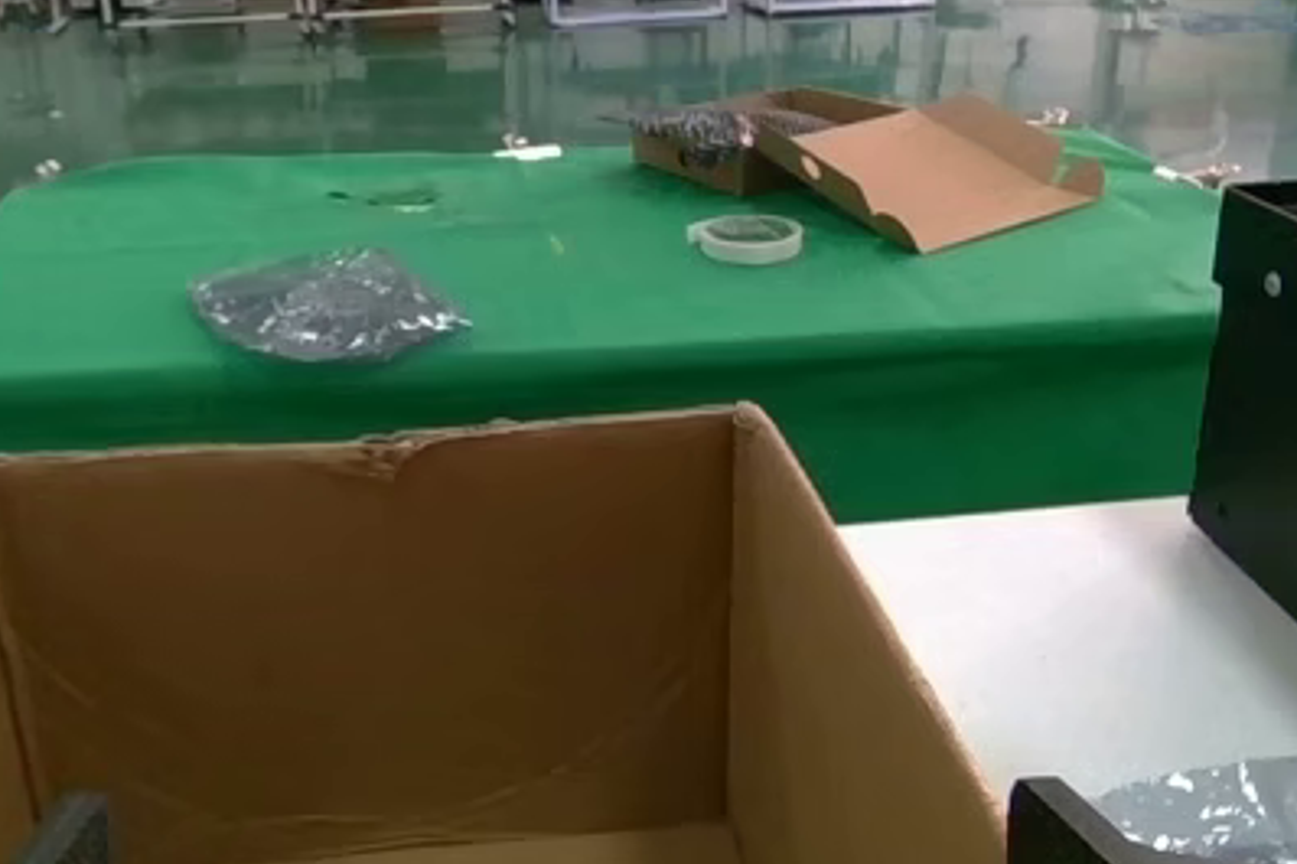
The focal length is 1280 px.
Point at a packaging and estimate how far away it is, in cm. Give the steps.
Pixel: (956, 171)
Opposite edges: (642, 161), (1101, 180)
Size in the image = √((1101 − 642)² + (180 − 161)²) = 459 px
Physical size ≈ 43.3 cm
Distance = focal length × physical size ÷ size in the image = 1280 × 43.3 ÷ 459 = 120.7 cm
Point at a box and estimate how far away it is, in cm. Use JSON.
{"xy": [519, 735], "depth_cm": 41.5}
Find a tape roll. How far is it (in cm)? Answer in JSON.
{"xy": [744, 242], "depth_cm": 105.3}
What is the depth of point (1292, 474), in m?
0.520
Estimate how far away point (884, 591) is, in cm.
56.0
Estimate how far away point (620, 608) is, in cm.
40.1
